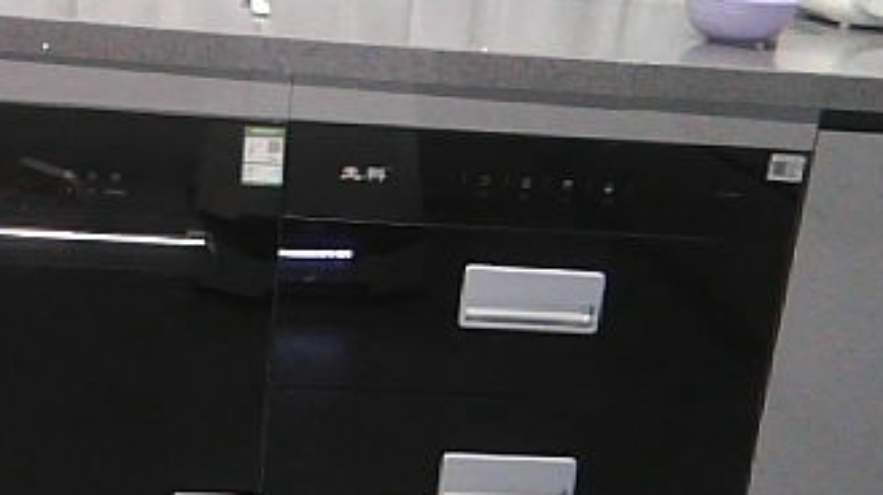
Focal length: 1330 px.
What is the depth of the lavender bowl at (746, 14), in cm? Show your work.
Real span ~ 11.9 cm
Edges: (690, 14), (795, 14)
Span in pixels = 795 - 690 = 105 px
Depth = focal length * real span / span in pixels = 1330 * 11.9 / 105 = 150.7 cm
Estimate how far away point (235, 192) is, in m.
1.44
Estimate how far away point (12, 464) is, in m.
1.51
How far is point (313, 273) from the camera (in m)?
1.47
